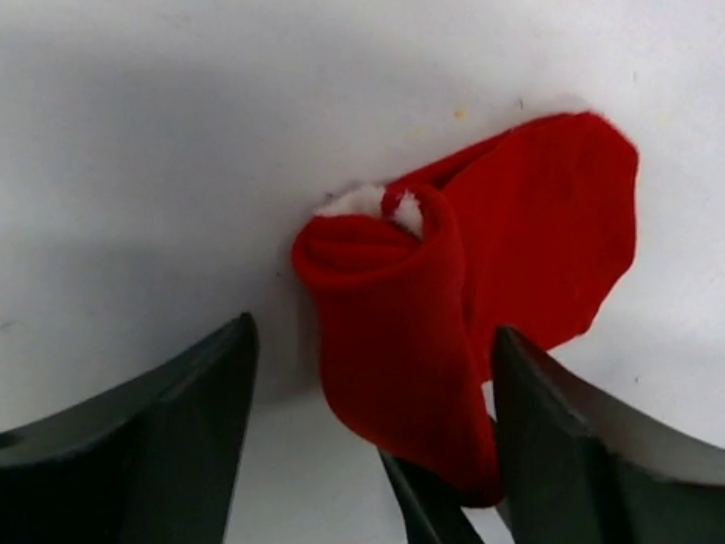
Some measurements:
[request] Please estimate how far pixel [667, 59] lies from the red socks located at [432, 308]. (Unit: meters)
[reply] 0.132m.
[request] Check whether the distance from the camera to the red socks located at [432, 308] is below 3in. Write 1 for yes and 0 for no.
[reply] 0
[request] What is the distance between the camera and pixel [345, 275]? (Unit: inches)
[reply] 5.5in.
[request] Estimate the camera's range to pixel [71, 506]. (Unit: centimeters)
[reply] 6.7cm.
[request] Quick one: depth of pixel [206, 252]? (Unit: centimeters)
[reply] 14.5cm.
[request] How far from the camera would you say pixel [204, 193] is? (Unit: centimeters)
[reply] 14.0cm.
